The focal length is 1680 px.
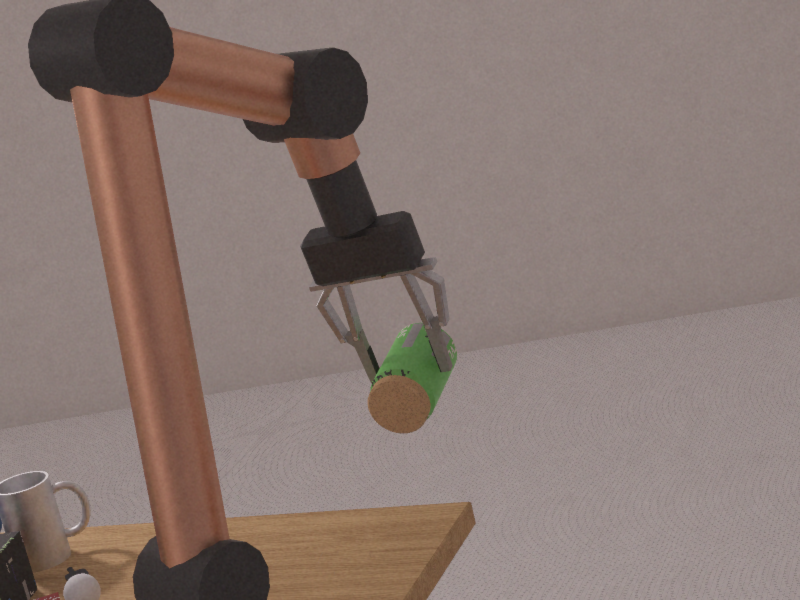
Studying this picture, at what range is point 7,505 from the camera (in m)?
1.956

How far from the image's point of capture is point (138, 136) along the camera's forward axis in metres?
1.389

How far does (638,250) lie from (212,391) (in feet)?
4.806

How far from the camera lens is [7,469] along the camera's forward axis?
5.246 metres

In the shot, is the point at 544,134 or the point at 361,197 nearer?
the point at 361,197

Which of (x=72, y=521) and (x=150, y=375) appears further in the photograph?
(x=72, y=521)

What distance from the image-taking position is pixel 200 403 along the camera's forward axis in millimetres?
1448

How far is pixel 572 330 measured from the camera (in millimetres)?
5290

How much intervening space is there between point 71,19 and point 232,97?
16.7 centimetres

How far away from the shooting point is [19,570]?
6.196ft

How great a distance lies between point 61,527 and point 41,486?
62mm

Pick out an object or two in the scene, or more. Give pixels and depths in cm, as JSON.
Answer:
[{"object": "mug", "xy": [40, 517], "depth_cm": 196.4}]

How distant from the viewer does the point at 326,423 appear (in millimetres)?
4996

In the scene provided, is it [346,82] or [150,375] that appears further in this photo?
[346,82]

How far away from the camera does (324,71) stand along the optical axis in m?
1.519

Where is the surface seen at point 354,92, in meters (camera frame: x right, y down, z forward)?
(-0.042, -0.191, 1.547)

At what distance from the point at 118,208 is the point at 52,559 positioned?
0.720 meters

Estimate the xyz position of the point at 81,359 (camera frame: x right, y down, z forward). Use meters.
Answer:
(-1.052, 0.197, 5.557)
